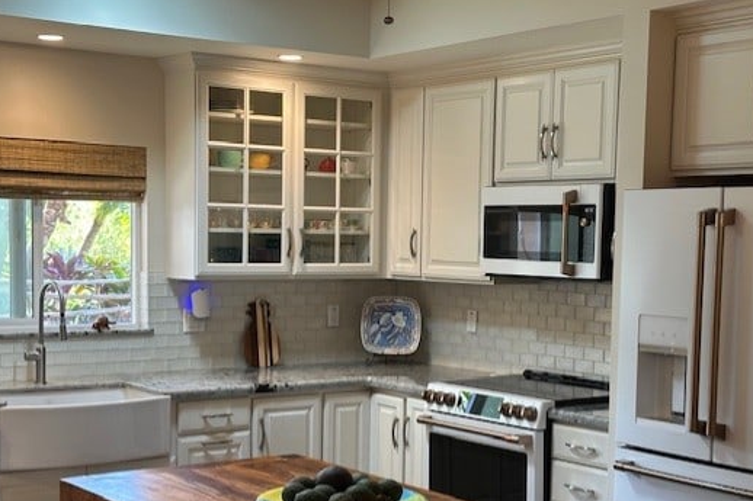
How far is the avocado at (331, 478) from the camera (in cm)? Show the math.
Edge pixels: (314, 479), (353, 479)
Real span ≈ 10.3 cm
Span in pixels = 353 - 314 = 39 px
Focal length ≈ 1170 px
Distance from the camera = focal length × real span / span in pixels = 1170 × 10.3 / 39 = 309.0 cm
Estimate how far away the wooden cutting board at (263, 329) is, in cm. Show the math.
Edge pixels: (258, 298), (263, 368)
Real span ≈ 35.5 cm
Span in pixels = √((263 - 258)² + (368 - 298)²) = 70 px
Distance from the camera = focal length × real span / span in pixels = 1170 × 35.5 / 70 = 593.4 cm
